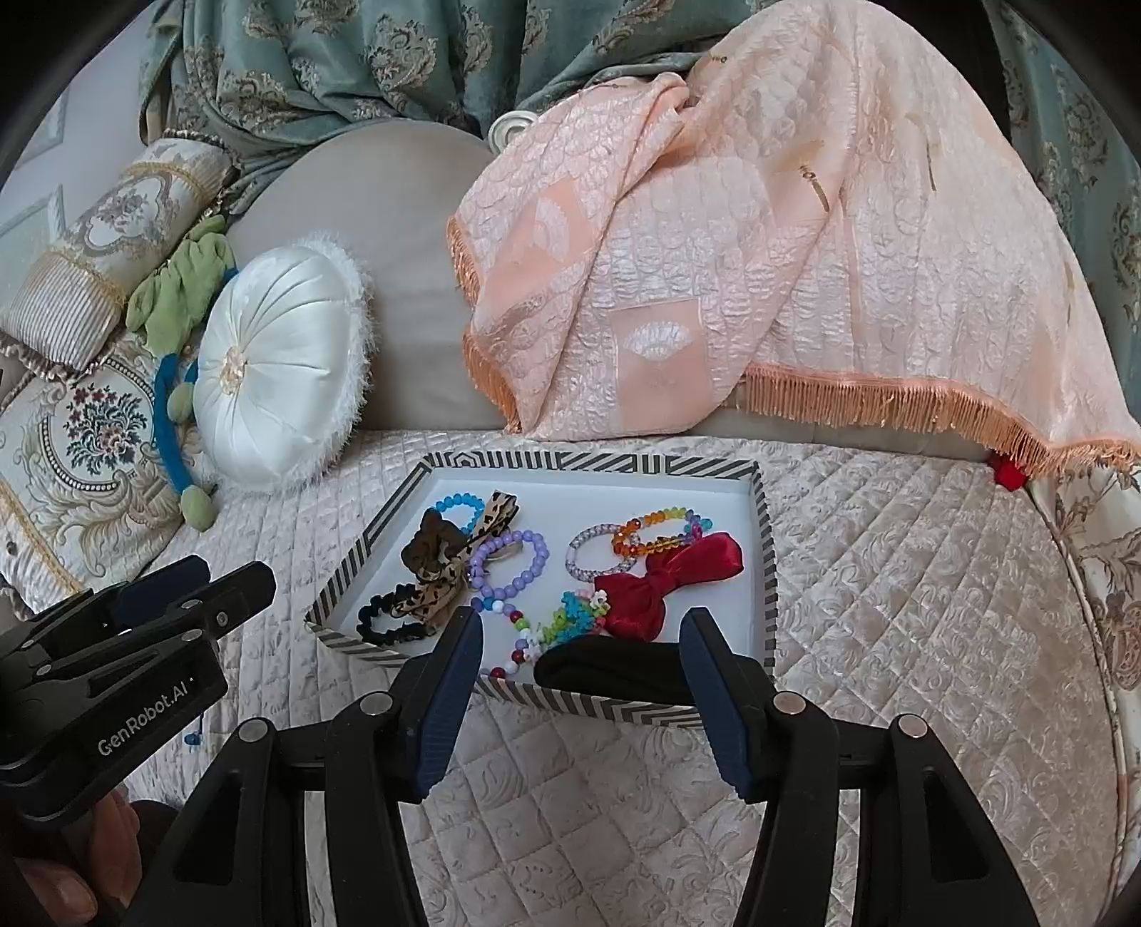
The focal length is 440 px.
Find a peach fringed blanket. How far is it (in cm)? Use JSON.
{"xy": [814, 223], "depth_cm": 30.2}
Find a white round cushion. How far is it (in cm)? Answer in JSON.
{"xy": [283, 355], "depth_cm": 44.6}
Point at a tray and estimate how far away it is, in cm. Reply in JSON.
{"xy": [568, 490], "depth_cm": 41.6}
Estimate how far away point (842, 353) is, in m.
0.347
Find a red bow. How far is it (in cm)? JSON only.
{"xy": [635, 616], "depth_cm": 27.7}
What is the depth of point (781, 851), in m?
0.042
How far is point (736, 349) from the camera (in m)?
0.377
